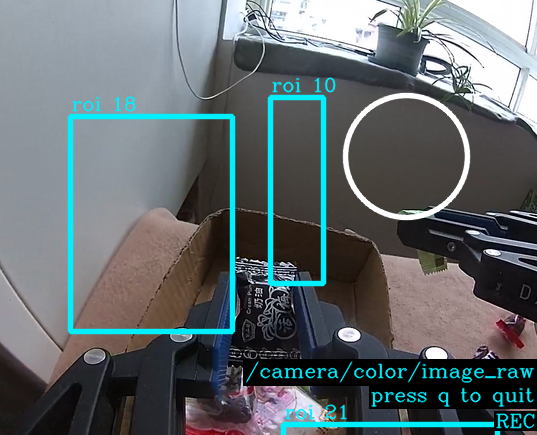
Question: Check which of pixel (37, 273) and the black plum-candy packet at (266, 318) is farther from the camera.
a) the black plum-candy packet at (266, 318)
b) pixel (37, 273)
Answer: b

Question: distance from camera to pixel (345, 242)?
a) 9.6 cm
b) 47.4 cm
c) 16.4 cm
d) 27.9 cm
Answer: d

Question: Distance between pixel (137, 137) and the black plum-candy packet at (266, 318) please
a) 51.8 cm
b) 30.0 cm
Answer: b

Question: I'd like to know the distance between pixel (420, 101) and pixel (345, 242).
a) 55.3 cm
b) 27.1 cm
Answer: a

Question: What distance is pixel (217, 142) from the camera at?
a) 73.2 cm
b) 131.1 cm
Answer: a

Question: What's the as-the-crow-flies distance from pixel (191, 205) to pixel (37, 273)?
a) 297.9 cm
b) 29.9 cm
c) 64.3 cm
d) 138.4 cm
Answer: c

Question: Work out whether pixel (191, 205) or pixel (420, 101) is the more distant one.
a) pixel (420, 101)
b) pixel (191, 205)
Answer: b

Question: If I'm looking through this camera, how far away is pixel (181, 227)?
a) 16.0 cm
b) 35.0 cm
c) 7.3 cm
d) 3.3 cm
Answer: b

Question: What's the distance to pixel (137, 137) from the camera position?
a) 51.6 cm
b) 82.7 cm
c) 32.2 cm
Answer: c

